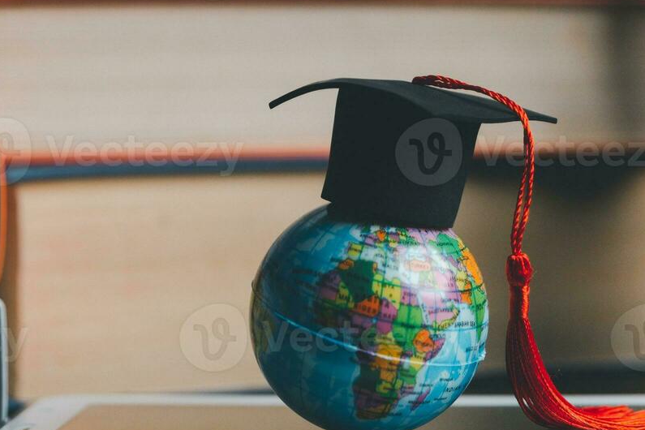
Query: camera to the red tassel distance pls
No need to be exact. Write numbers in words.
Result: fifty-one centimetres
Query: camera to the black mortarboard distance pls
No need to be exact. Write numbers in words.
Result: forty-eight centimetres
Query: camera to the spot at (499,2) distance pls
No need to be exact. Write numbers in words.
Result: sixty-four centimetres
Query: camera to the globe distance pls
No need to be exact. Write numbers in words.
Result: forty-seven centimetres
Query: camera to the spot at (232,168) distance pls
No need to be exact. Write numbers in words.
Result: sixty-one centimetres
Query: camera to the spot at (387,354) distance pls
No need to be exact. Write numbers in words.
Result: forty-seven centimetres
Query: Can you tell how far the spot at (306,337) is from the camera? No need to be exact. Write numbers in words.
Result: forty-seven centimetres
